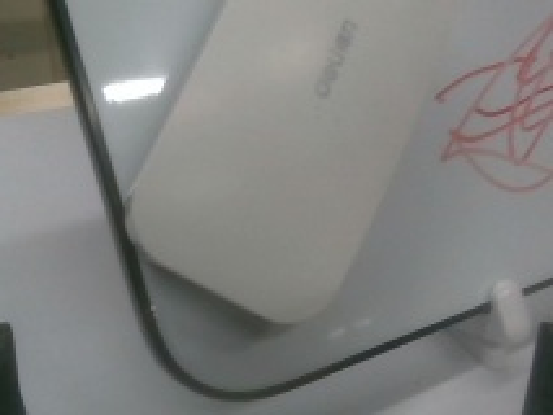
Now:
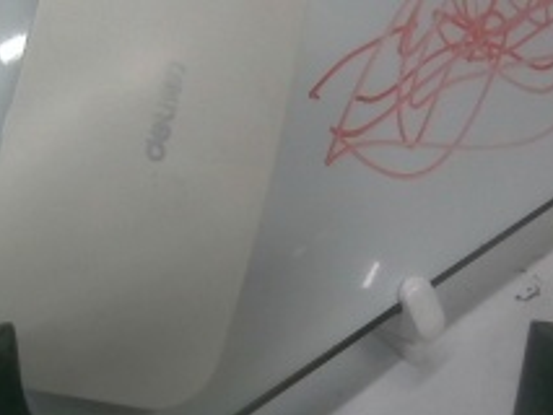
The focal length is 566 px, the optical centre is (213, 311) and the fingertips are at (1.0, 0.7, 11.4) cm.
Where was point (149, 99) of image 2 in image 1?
[324, 46]
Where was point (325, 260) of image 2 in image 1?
[428, 246]
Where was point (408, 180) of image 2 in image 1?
[512, 193]
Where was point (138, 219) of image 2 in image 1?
[293, 145]
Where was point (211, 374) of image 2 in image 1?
[331, 299]
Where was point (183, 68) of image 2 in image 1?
[354, 26]
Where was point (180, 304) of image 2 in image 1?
[315, 228]
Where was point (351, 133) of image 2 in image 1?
[467, 139]
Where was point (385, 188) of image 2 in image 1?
[490, 195]
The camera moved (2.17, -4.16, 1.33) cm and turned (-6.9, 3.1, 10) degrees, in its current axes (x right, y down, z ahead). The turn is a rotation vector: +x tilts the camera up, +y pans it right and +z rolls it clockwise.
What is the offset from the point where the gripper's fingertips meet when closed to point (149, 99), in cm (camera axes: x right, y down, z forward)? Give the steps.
Match in image 1: (324, 46)
Lens distortion: small
Corrected for the turn = (324, 46) rotated by (6.9, -3.1, -10) degrees = (243, -54)
Parallax in y = -54 - 99 = -153 px
Pixels from centre = -54 - 311 = -365 px
Depth = (focal length × move down - pixels from centre × move ahead) / parallax = (566 × (-4.16) - (-365) × 1.33) / (-153) = (-2354.56 - (-485.45)) / (-153) = -1869.11 / (-153) = 12.2 cm
Right of the camera = (x - centre x) × depth / focal length = (149 - 213) × 12.2 / 566 = -1.4 cm
Down from the camera = (y - centre y) × depth / focal length = (99 - 311) × 12.2 / 566 = -4.6 cm
From the fingertips = (right, down, depth) - fingertips = (-1.4, -4.6, 12.2) - (1.0, 0.7, 11.4) = (-2.4, -5.3, 0.8) cm
If I closed now, would that point be between the fingertips? no
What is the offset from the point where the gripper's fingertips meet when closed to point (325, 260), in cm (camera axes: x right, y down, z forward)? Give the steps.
Match in image 1: (428, 246)
Lens distortion: small
Corrected for the turn = (428, 246) rotated by (6.9, -3.1, -10) degrees = (378, 143)
Parallax in y = 143 - 260 = -117 px
Pixels from centre = 143 - 311 = -168 px
Depth = (focal length × move down - pixels from centre × move ahead) / parallax = (566 × (-4.16) - (-168) × 1.33) / (-117) = (-2354.56 - (-223.44)) / (-117) = -2131.12 / (-117) = 18.2 cm
Right of the camera = (x - centre x) × depth / focal length = (325 - 213) × 18.2 / 566 = 3.6 cm
Down from the camera = (y - centre y) × depth / focal length = (260 - 311) × 18.2 / 566 = -1.6 cm
From the fingertips = (right, down, depth) - fingertips = (3.6, -1.6, 18.2) - (1.0, 0.7, 11.4) = (2.6, -2.3, 6.8) cm
If I closed now, would that point be between the fingertips? no
